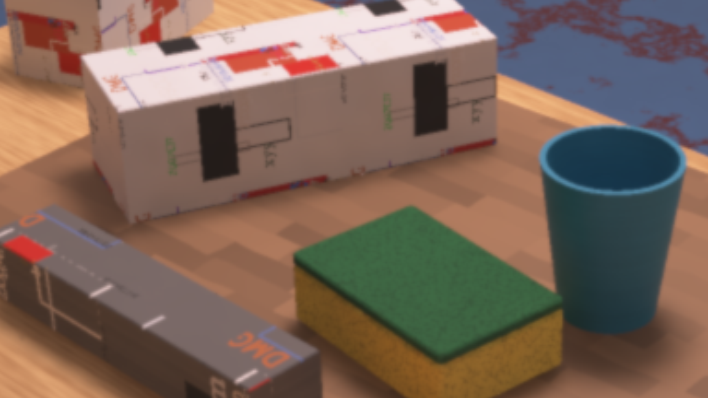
<question>how far away is the box seen at (x=157, y=327) from the camera in this shot
A rough figure will do. Tell me briefly.</question>
<answer>I'd say 85 centimetres.</answer>
<question>Depth-wise, the point at (x=78, y=70) or the cup seen at (x=611, y=227): which comes first? Tell me briefly.</question>
<answer>I'd say the cup seen at (x=611, y=227).</answer>
<question>Say the depth of the point at (x=295, y=0). A rough figure will do. Tell me briefly.</question>
<answer>Looks like 125 centimetres.</answer>
<question>Is the point at (x=377, y=332) farther from the camera than the point at (x=233, y=85)? Yes or no?</question>
<answer>no</answer>
<question>What distance separates the point at (x=10, y=159) from the camera? A rough figure will do. Tell me briefly.</question>
<answer>Estimated at 106 centimetres.</answer>
<question>How far is the point at (x=480, y=58) from where the picture was taken? A rough figure will do. Tell me briefly.</question>
<answer>Its depth is about 103 centimetres.</answer>
<question>Checking: how far is the cup seen at (x=611, y=227) from the box seen at (x=157, y=327)? A rough figure will do. Tell me briefly.</question>
<answer>Looks like 21 centimetres.</answer>
<question>the depth at the point at (x=253, y=194)? A rough figure will do. Tell me briefly.</question>
<answer>Its depth is about 101 centimetres.</answer>
